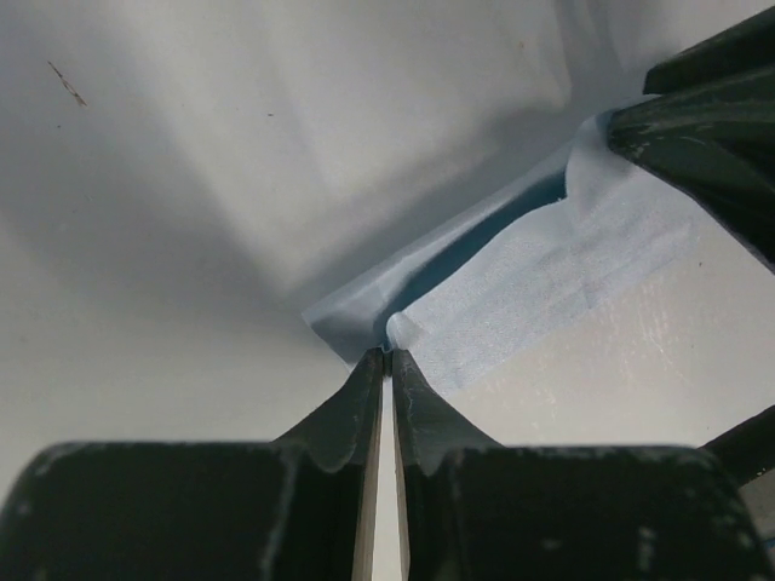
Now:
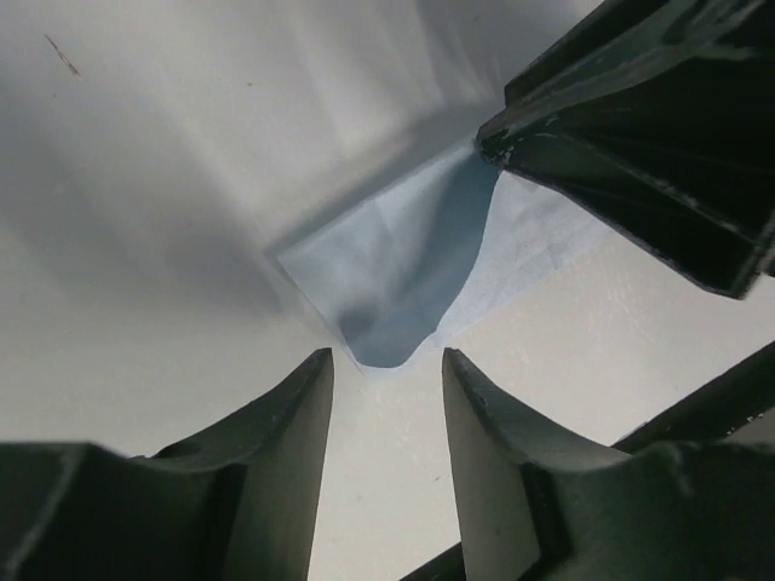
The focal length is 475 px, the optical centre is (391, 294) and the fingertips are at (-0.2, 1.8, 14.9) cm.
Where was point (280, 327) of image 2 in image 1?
[299, 369]
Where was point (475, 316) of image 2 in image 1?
[501, 356]
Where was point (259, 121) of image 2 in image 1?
[280, 155]
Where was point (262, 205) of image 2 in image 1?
[281, 245]
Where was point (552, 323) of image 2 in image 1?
[582, 363]
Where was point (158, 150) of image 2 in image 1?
[169, 185]
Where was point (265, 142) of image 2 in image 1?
[286, 178]
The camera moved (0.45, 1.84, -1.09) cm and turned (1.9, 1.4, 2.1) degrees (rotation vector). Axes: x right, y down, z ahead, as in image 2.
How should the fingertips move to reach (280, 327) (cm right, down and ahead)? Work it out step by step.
In image 1: (299, 369)
Lens distortion: small
Without the rotation = (299, 369) rotated by (-1.9, -1.4, -2.1) degrees = (289, 389)
Parallax in y = 389 - 327 = 62 px
Pixels from centre = 389 - 294 = 95 px
Depth = (focal length × move down - pixels from centre × move ahead) / parallax = (475 × 1.84 - 95 × (-1.09)) / 62 = (874 - (-103.55)) / 62 = 977.55 / 62 = 15.8 cm
Right of the camera = (x - centre x) × depth / focal length = (280 - 391) × 15.8 / 475 = -3.7 cm
Down from the camera = (y - centre y) × depth / focal length = (327 - 294) × 15.8 / 475 = 1.1 cm
From the fingertips = (right, down, depth) - fingertips = (-3.7, 1.1, 15.8) - (-0.2, 1.8, 14.9) = (-3.5, -0.7, 0.9) cm
Between the fingers? maybe
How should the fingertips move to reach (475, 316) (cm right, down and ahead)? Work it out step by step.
In image 1: (501, 356)
Lens distortion: small
Without the rotation = (501, 356) rotated by (-1.9, -1.4, -2.1) degrees = (492, 368)
Parallax in y = 368 - 316 = 52 px
Pixels from centre = 368 - 294 = 74 px
Depth = (focal length × move down - pixels from centre × move ahead) / parallax = (475 × 1.84 - 74 × (-1.09)) / 52 = (874 - (-80.66)) / 52 = 954.66 / 52 = 18.4 cm
Right of the camera = (x - centre x) × depth / focal length = (475 - 391) × 18.4 / 475 = 3.3 cm
Down from the camera = (y - centre y) × depth / focal length = (316 - 294) × 18.4 / 475 = 0.9 cm
From the fingertips = (right, down, depth) - fingertips = (3.3, 0.9, 18.4) - (-0.2, 1.8, 14.9) = (3.5, -0.9, 3.5) cm
Between the fingers? no
